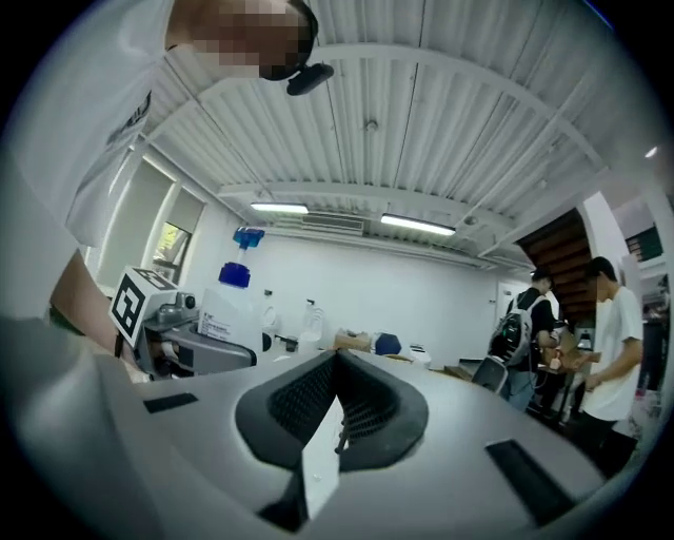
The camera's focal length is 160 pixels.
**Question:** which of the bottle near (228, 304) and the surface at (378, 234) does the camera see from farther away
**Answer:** The surface at (378, 234)

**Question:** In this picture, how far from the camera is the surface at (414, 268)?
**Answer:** 11.1 feet

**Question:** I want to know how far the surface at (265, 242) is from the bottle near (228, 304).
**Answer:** 14.3 feet

